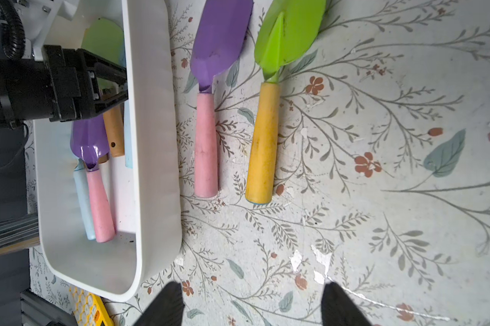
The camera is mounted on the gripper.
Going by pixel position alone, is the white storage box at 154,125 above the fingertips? Yes.
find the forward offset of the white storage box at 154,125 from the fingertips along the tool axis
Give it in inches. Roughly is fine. Ignoring sideways offset, the white storage box at 154,125 is ahead of the fingertips along the gripper's pointing direction by 7 in.
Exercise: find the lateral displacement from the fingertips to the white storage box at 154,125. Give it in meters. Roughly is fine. The arm's lateral step to align the jaws with the white storage box at 154,125 is 0.11 m to the left.
